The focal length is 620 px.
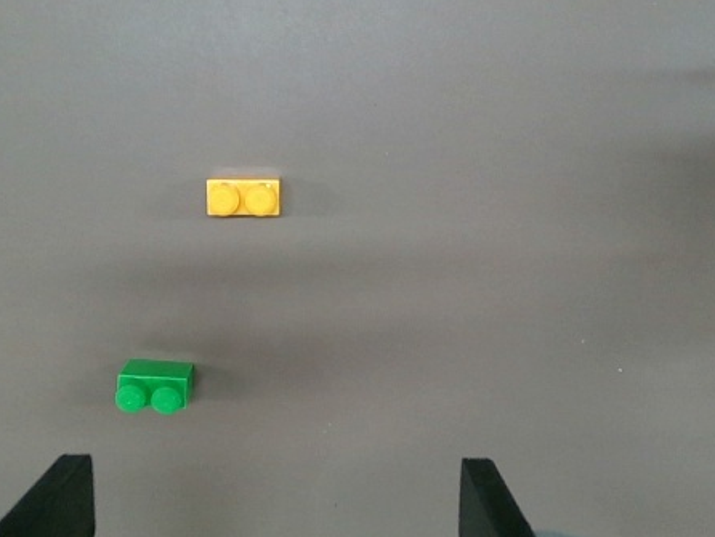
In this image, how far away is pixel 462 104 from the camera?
57.2cm

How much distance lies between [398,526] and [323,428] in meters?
0.140

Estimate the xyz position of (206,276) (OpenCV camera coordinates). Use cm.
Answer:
(-14.4, 0.7, 58.4)

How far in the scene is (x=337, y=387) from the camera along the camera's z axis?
626mm

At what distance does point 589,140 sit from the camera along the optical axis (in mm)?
593

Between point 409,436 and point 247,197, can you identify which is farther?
point 409,436

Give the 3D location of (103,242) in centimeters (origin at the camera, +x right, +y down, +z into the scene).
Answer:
(-23.7, -2.4, 56.5)

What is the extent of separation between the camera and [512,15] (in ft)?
1.825

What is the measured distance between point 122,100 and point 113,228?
4.63 inches

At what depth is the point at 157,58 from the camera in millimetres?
531

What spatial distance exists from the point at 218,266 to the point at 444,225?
0.716 feet

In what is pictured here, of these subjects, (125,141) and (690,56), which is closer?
(125,141)

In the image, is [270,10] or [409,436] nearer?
[270,10]

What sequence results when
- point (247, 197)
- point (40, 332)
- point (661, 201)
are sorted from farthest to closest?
point (661, 201) > point (40, 332) > point (247, 197)

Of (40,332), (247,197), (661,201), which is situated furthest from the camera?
(661,201)

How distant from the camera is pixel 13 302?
1.864 feet

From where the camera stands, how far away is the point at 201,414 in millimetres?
617

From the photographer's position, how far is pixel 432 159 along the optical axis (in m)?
0.581

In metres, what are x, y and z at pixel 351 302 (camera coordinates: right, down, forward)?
(-0.006, 0.032, 0.606)

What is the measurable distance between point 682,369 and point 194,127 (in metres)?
0.546

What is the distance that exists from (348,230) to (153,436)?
285 mm

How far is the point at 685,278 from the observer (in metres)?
0.639

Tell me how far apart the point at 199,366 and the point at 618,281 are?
42.1cm
